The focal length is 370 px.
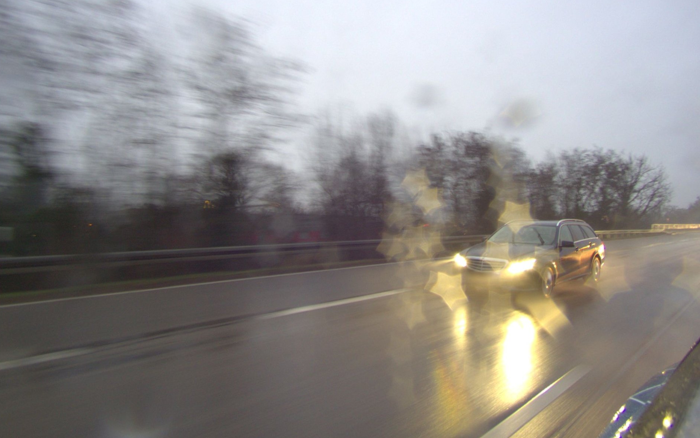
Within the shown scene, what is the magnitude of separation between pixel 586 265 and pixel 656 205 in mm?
57985

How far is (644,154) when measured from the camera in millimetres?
52014

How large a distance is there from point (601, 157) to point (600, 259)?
33304 millimetres

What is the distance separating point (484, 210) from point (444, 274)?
1499cm

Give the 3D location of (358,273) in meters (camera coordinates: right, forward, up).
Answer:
(0.21, 10.07, -1.43)

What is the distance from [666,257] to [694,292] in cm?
888

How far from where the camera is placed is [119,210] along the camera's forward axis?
1009 cm

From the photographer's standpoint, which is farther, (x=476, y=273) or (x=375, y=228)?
(x=375, y=228)

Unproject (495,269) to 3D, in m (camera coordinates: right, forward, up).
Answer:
(2.83, 7.22, -0.95)

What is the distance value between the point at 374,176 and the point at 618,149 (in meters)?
34.2

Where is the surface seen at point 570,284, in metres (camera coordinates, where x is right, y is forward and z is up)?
(4.71, 7.94, -1.35)

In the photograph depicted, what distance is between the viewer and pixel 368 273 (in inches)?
391

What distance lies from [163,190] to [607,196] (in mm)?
46200

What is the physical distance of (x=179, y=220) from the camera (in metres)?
10.8

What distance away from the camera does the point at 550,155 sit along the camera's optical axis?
115ft

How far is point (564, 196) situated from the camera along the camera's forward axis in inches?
1363

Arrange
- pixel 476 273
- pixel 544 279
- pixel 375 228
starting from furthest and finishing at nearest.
pixel 375 228 > pixel 476 273 > pixel 544 279

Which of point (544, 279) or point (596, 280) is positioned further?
point (596, 280)

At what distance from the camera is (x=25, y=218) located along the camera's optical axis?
28.0 ft

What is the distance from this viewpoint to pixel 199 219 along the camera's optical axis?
467 inches

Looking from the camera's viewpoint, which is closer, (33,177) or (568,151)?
(33,177)

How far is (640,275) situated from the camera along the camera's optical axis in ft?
32.0

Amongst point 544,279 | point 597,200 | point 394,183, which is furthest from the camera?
point 597,200
